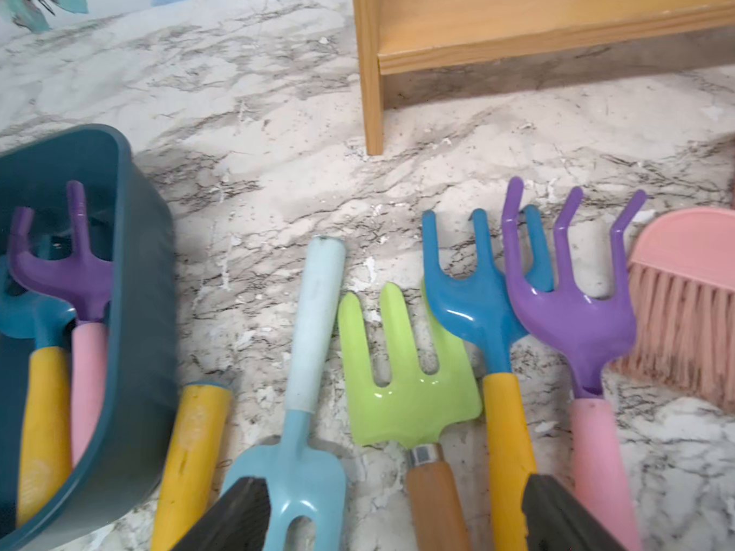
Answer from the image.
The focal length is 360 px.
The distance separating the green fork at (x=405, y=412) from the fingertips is 9.8 cm.
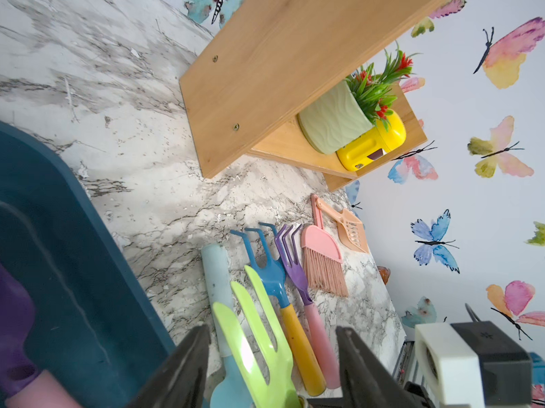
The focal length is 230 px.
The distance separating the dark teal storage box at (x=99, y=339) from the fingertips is 14.6 cm.
